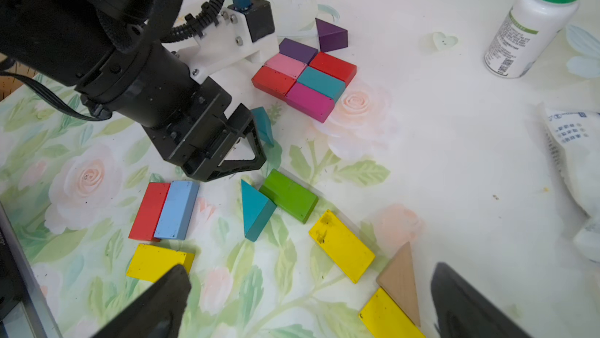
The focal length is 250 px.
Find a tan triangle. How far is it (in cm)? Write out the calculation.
Pixel: (396, 278)
Edges: (383, 288), (415, 284)
Apparent size = sqrt((415 - 383)^2 + (288 - 284)^2) = 32 px
Actual size: about 2.6 cm
Depth = focal length * actual size / apparent size = 250 * 2.6 / 32 = 20.3 cm
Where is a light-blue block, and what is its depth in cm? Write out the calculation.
Pixel: (177, 210)
Edges: (163, 206), (191, 214)
Apparent size = sqrt((191 - 163)^2 + (214 - 206)^2) = 29 px
Actual size: about 3.2 cm
Depth = focal length * actual size / apparent size = 250 * 3.2 / 29 = 27.6 cm
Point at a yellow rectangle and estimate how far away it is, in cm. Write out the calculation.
Pixel: (331, 234)
Edges: (330, 257), (353, 234)
Apparent size = sqrt((353 - 330)^2 + (257 - 234)^2) = 33 px
Actual size: about 2.9 cm
Depth = focal length * actual size / apparent size = 250 * 2.9 / 33 = 22.0 cm
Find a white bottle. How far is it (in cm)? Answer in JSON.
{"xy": [545, 7], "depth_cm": 23.4}
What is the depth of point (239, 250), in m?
0.256
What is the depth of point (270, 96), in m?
0.346
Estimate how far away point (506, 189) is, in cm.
24.5
